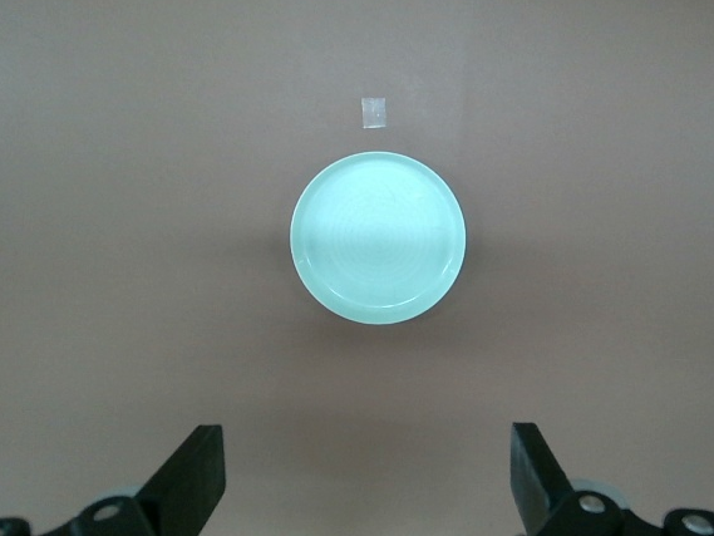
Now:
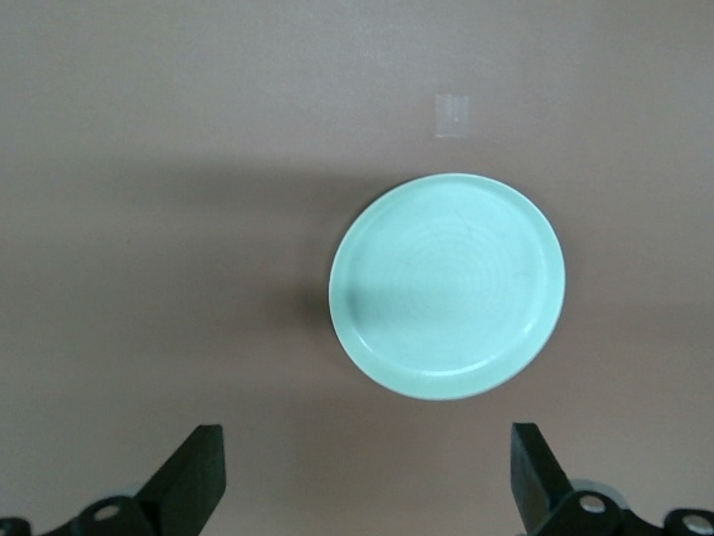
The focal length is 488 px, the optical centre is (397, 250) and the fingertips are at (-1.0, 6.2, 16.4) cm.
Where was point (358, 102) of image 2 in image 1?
[307, 106]
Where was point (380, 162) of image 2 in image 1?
[326, 147]
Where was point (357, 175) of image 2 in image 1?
[310, 157]
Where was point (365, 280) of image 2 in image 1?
[318, 235]
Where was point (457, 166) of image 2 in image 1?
[380, 147]
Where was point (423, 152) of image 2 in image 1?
[356, 139]
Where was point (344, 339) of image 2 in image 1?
[304, 278]
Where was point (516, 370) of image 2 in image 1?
[436, 301]
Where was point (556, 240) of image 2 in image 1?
[456, 200]
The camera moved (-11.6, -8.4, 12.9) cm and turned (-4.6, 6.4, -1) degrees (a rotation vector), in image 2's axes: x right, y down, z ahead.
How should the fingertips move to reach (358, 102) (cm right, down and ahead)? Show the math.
Same point in image 1: (307, 106)
Lens distortion: small
Corrected for the turn = (307, 106) rotated by (4.6, -6.4, 1) degrees = (249, 55)
Disparity in x = 249 - 358 = -109 px
Pixels from centre = 249 - 397 = -148 px
Depth = (focal length * move right - pixels from centre * move ahead) / disparity = (488 * (-11.6) - (-148) * 12.9) / (-109) = (-5660.8 - (-1909.2)) / (-109) = -3751.6 / (-109) = 34.4 cm
Right of the camera = (x - centre x) * depth / focal length = (358 - 397) * 34.4 / 488 = -2.7 cm
Down from the camera = (y - centre y) * depth / focal length = (102 - 250) * 34.4 / 488 = -10.4 cm
Offset = (right, down, depth) - fingertips = (-2.7, -10.4, 34.4) - (-1.0, 6.2, 16.4) = (-1.7, -16.6, 18.0) cm
Between the fingers? no
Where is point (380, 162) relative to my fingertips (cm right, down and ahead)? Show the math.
Same point in image 1: (326, 147)
Lens distortion: small
Corrected for the turn = (326, 147) rotated by (4.6, -6.4, 1) degrees = (269, 101)
Disparity in x = 269 - 380 = -111 px
Pixels from centre = 269 - 397 = -128 px
Depth = (focal length * move right - pixels from centre * move ahead) / disparity = (488 * (-11.6) - (-128) * 12.9) / (-111) = (-5660.8 - (-1651.2)) / (-111) = -4009.6 / (-111) = 36.1 cm
Right of the camera = (x - centre x) * depth / focal length = (380 - 397) * 36.1 / 488 = -1.3 cm
Down from the camera = (y - centre y) * depth / focal length = (162 - 250) * 36.1 / 488 = -6.5 cm
Offset = (right, down, depth) - fingertips = (-1.3, -6.5, 36.1) - (-1.0, 6.2, 16.4) = (-0.3, -12.7, 19.7) cm
Between the fingers? no
